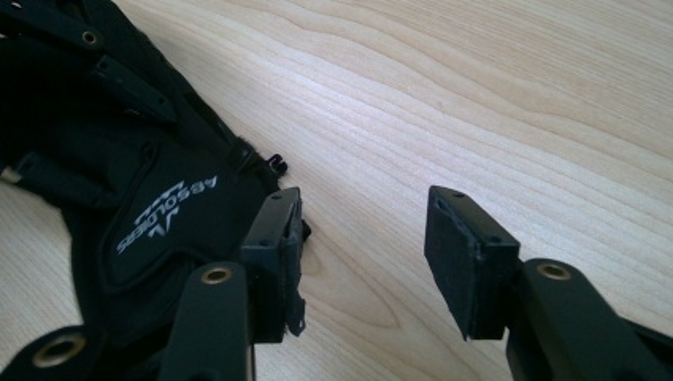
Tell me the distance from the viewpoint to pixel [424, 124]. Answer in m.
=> around 0.176m
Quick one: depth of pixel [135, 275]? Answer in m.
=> around 0.142m
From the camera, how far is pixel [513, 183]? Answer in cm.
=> around 16.0cm
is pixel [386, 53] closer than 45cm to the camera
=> yes
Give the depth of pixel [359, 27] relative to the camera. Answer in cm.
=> around 20.3cm
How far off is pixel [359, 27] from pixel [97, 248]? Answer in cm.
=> around 17.8cm
